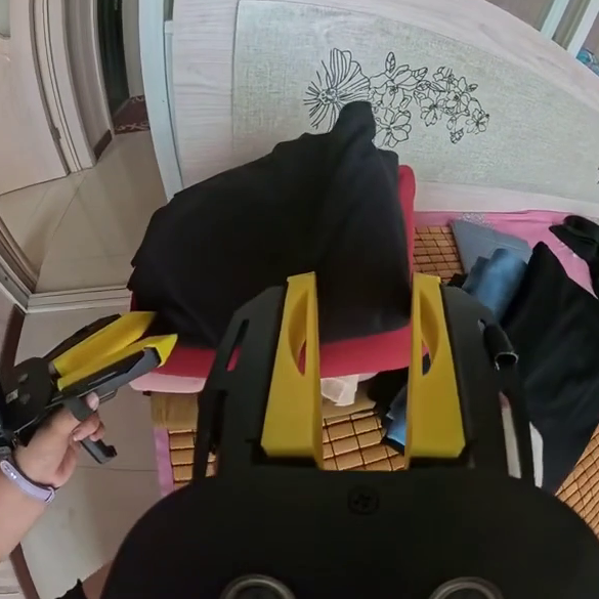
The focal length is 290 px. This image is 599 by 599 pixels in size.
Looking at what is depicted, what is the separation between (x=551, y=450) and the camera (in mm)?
238

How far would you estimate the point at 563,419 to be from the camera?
0.241 m

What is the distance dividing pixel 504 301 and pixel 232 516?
0.367 m

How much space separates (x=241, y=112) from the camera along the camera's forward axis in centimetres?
40.6

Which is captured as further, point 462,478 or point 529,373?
point 529,373

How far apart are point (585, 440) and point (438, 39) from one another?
2.219ft

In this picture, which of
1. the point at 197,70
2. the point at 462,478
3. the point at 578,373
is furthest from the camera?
the point at 197,70

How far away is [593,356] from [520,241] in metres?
0.516

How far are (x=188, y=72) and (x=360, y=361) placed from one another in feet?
1.538

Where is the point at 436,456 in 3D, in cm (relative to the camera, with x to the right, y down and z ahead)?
(2.9, 3.7, 5.6)

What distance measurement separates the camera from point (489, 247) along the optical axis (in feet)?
1.957

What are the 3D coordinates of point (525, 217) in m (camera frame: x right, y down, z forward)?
(0.720, -0.257, 0.709)

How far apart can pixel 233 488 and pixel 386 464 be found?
1.350ft

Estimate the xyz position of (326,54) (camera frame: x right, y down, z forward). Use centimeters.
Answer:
(2.3, -37.6, 34.7)

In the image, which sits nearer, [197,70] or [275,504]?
[275,504]

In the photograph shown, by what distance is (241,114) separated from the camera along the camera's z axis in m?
0.408

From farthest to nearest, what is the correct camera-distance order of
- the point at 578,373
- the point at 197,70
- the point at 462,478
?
the point at 197,70, the point at 578,373, the point at 462,478

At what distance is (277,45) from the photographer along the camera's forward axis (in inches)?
12.97

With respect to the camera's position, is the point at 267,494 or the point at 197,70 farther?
the point at 197,70

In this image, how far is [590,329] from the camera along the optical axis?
0.833 feet

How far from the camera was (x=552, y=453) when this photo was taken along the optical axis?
23.7 cm

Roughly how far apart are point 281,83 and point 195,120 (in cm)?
15.2

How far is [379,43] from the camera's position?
1.092 ft
